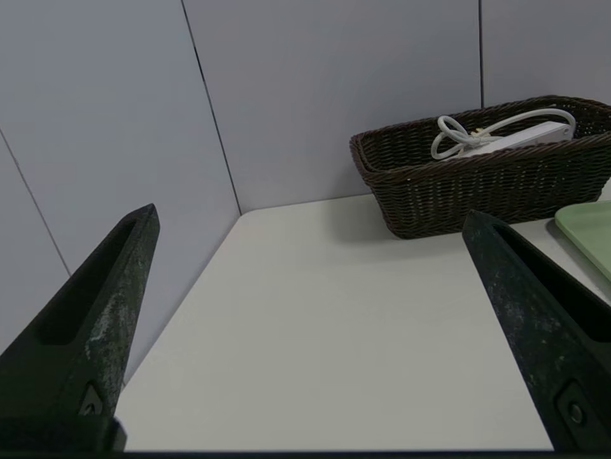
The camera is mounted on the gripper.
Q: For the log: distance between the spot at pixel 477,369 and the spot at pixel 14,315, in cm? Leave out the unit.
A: 32.9
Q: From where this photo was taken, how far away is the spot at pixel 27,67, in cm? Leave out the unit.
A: 29.5
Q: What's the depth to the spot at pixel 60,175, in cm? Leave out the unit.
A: 31.8
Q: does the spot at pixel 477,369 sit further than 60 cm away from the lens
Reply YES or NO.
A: NO
